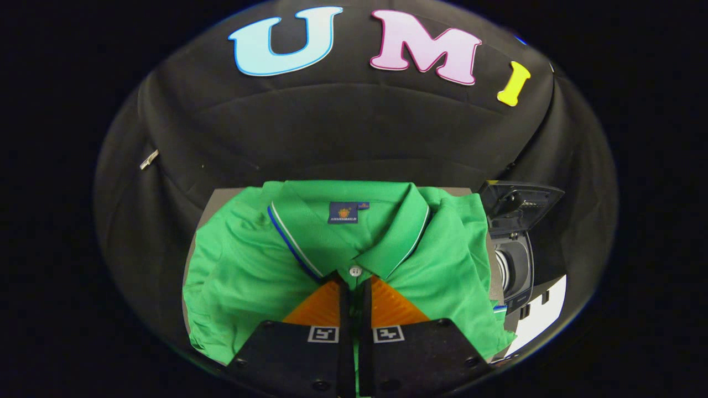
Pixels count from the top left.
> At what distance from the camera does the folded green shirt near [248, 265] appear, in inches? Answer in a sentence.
The distance between the lens and the folded green shirt near [248, 265] is 5.7 in.
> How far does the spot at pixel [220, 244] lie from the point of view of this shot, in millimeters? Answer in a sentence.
The spot at pixel [220, 244] appears at a camera distance of 153 mm.
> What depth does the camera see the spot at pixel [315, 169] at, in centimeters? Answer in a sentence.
The estimated depth of the spot at pixel [315, 169] from the camera is 68.9 cm.
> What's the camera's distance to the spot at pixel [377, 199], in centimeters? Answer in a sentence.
The estimated depth of the spot at pixel [377, 199] from the camera is 19.7 cm.
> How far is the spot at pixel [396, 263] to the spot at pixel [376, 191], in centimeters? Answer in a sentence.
The actual distance between the spot at pixel [396, 263] and the spot at pixel [376, 191] is close to 9.2 cm.
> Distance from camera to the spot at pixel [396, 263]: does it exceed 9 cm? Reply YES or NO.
YES
